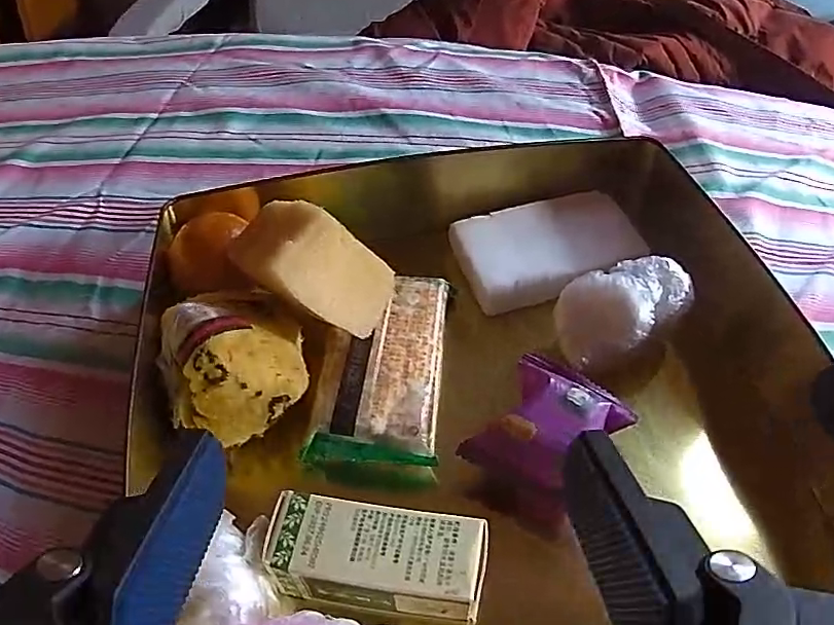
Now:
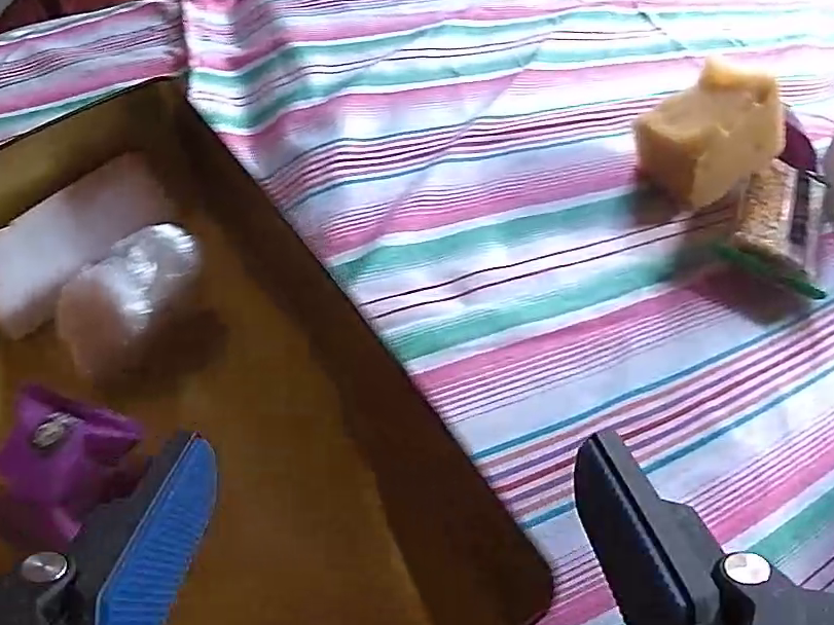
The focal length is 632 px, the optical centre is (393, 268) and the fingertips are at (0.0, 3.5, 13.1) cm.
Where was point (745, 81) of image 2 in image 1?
out of view
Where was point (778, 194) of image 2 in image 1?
out of view
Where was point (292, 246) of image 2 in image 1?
[777, 304]
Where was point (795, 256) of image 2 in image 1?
out of view
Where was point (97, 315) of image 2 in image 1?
[609, 315]
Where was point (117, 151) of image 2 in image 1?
[588, 186]
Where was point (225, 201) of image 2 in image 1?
[687, 254]
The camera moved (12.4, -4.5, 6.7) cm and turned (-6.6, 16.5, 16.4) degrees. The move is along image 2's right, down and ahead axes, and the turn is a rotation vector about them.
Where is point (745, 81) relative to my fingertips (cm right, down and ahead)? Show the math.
Match in image 1: out of view, so can't triangulate
Estimated depth ≈ 27.7 cm
Right of the camera ≈ 18.0 cm
Down from the camera ≈ -9.6 cm
Offset = (right, down, depth) - fingertips = (18.0, -9.6, 27.7) - (0.0, 3.5, 13.1) = (18.0, -13.1, 14.6) cm
Between the fingers? no
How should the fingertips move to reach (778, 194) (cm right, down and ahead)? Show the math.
Match in image 1: out of view, so can't triangulate
Estimated depth ≈ 28.8 cm
Right of the camera ≈ 20.4 cm
Down from the camera ≈ -3.9 cm
Offset = (right, down, depth) - fingertips = (20.4, -3.9, 28.8) - (0.0, 3.5, 13.1) = (20.4, -7.4, 15.7) cm
Between the fingers? no
